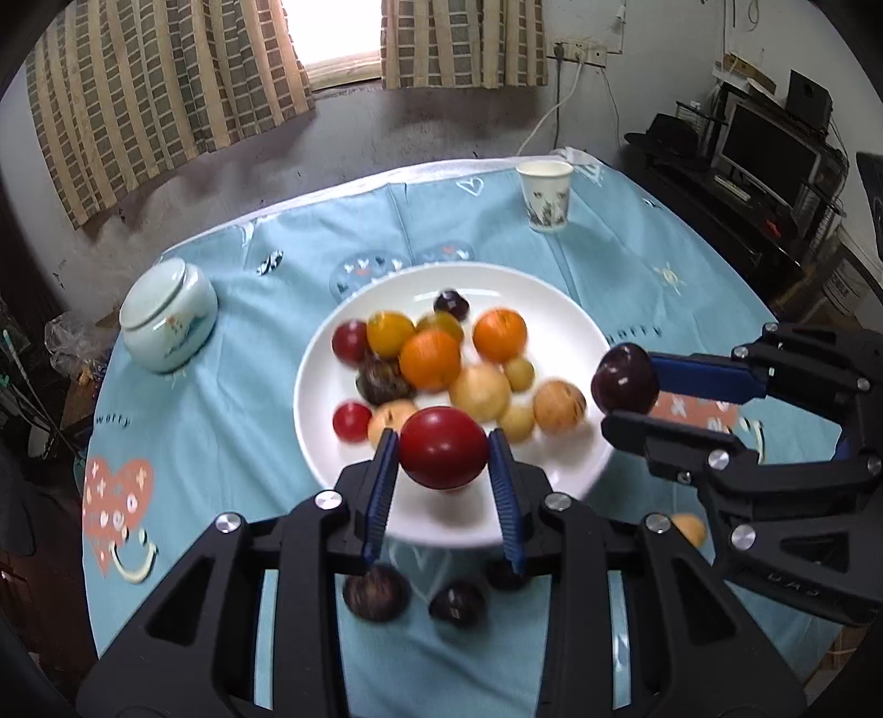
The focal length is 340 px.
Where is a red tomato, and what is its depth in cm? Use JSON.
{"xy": [442, 448], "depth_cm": 10.9}
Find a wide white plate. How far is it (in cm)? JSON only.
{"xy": [557, 309], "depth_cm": 29.7}
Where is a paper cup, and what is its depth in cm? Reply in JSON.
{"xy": [547, 193], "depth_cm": 36.4}
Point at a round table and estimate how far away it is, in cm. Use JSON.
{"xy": [231, 441], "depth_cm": 24.8}
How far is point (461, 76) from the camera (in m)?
0.634
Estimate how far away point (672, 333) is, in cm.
29.3
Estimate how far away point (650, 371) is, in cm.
11.2
